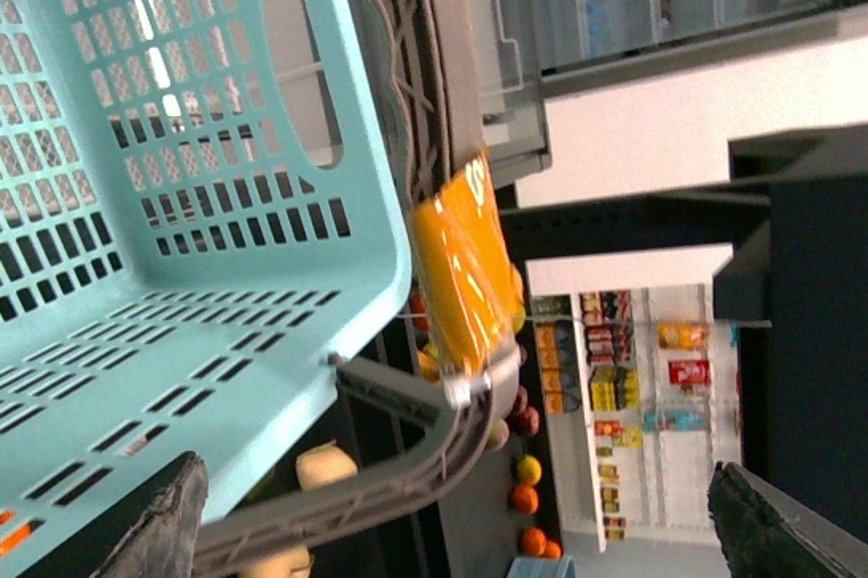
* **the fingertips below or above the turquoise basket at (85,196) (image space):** Below
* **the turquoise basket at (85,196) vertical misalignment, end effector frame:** Down 0.048 m
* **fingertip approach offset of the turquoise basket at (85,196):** 0.315 m
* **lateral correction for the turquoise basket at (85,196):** Left
